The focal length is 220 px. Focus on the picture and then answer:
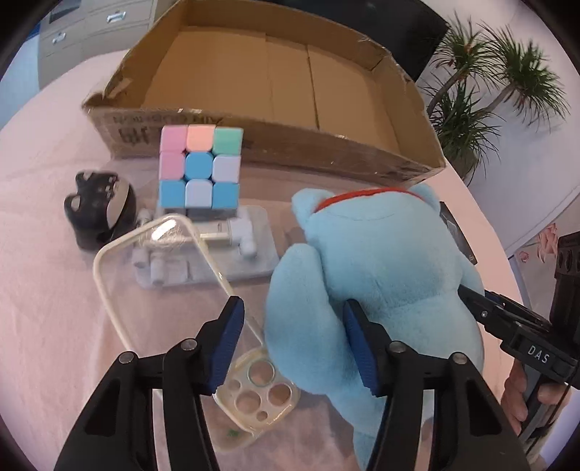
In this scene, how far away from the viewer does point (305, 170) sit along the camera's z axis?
253 millimetres

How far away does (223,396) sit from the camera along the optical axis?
0.377ft

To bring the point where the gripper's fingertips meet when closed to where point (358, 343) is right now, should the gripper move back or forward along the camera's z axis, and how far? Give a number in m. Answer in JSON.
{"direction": "back", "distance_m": 0.046}

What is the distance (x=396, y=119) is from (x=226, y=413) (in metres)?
0.475

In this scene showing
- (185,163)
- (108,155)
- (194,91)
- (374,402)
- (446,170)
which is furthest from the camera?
(446,170)

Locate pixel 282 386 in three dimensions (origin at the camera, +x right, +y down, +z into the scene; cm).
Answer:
(-0.6, 9.8, 13.1)

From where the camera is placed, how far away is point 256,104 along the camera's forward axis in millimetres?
250

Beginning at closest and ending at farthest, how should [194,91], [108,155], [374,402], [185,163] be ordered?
[374,402] < [185,163] < [108,155] < [194,91]

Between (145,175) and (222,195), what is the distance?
107mm

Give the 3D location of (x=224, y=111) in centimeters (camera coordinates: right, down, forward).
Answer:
(-8.1, -16.3, 23.2)

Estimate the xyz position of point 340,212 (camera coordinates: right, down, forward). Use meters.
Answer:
(0.029, -0.018, 0.126)

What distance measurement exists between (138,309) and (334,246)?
5.42 inches

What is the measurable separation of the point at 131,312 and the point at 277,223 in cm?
14.4

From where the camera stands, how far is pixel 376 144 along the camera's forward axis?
313 mm

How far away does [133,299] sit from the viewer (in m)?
0.127

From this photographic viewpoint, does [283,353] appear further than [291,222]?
No

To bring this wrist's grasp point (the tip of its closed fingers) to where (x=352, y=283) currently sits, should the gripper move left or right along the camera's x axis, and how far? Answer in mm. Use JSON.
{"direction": "right", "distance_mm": 33}

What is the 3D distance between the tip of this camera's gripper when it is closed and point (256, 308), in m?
0.037

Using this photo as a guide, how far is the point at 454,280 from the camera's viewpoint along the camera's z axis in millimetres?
110

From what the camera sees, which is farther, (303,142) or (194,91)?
(194,91)

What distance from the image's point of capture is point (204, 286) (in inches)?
5.96

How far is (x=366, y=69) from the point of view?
0.388 metres

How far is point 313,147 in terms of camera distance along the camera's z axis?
206 mm

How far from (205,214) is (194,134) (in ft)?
0.194

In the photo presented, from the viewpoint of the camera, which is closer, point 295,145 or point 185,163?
point 185,163

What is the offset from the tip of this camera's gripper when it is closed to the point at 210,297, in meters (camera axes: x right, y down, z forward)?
(-0.056, 0.004, 0.018)

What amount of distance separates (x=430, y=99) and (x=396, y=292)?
1726 mm
